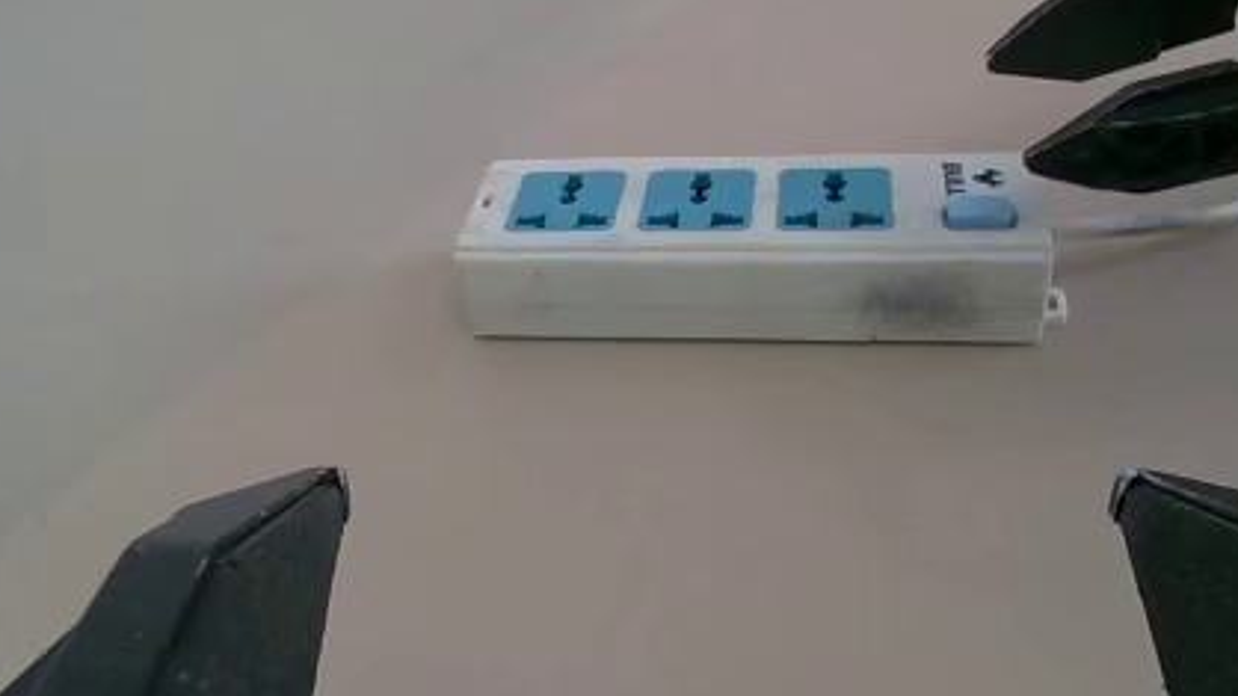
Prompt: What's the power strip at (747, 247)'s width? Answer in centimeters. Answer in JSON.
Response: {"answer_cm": 5.9}

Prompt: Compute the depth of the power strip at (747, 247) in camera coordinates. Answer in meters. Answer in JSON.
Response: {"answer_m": 0.336}

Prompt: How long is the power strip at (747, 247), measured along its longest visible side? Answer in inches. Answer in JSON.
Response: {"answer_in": 6.8}

